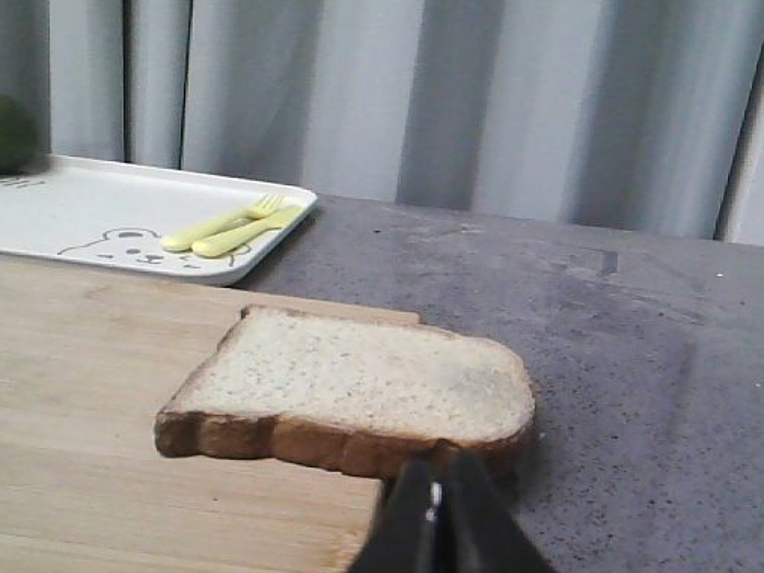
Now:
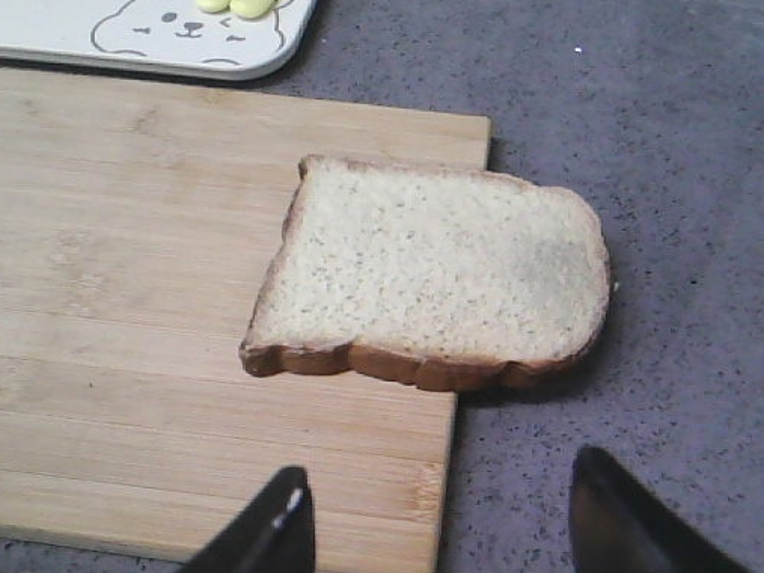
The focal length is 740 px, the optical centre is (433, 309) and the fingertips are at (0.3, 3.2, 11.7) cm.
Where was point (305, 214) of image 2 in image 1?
[242, 336]
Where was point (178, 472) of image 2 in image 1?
[57, 525]
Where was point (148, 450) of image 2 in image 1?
[28, 505]
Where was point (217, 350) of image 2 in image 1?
[128, 436]
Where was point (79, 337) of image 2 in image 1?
out of view
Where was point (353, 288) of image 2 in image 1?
[283, 383]
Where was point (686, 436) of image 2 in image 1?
[625, 546]
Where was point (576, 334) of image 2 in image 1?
[505, 426]
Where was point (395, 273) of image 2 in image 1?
[327, 376]
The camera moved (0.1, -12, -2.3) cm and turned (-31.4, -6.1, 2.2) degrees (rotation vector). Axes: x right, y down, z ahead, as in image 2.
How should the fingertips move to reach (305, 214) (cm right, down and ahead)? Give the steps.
Same point in image 1: (242, 336)
Lens distortion: small
With the camera's turn undone = (242, 336) rotated by (31.4, 6.1, -2.2) degrees = (298, -95)
Disparity in y = -95 - 214 = -309 px
Pixels from centre = -95 - 309 = -404 px
Depth = (focal length × move down - pixels from centre × move ahead) / disparity = (740 × (-12) - (-404) × (-2.3)) / (-309) = (-8880 - 929.2) / (-309) = -9809.2 / (-309) = 31.7 cm
Right of the camera = (x - centre x) × depth / focal length = (305 - 433) × 31.7 / 740 = -5.5 cm
Down from the camera = (y - centre y) × depth / focal length = (214 - 309) × 31.7 / 740 = -4.1 cm
From the fingertips = (right, down, depth) - fingertips = (-5.5, -4.1, 31.7) - (0.3, 3.2, 11.7) = (-5.8, -7.3, 20.0) cm
Would the fingertips close on that exact spot? no
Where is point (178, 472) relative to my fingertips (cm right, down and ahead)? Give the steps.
Same point in image 1: (57, 525)
Lens distortion: small
With the camera's turn undone = (57, 525) rotated by (31.4, 6.1, -2.2) degrees = (156, 121)
Disparity in y = 121 - 472 = -351 px
Pixels from centre = 121 - 309 = -188 px
Depth = (focal length × move down - pixels from centre × move ahead) / disparity = (740 × (-12) - (-188) × (-2.3)) / (-351) = (-8880 - 432.4) / (-351) = -9312.4 / (-351) = 26.5 cm
Right of the camera = (x - centre x) × depth / focal length = (178 - 433) × 26.5 / 740 = -9.1 cm
Down from the camera = (y - centre y) × depth / focal length = (472 - 309) × 26.5 / 740 = 5.8 cm
From the fingertips = (right, down, depth) - fingertips = (-9.1, 5.8, 26.5) - (0.3, 3.2, 11.7) = (-9.4, 2.6, 14.8) cm
Would the fingertips close on that exact spot? no
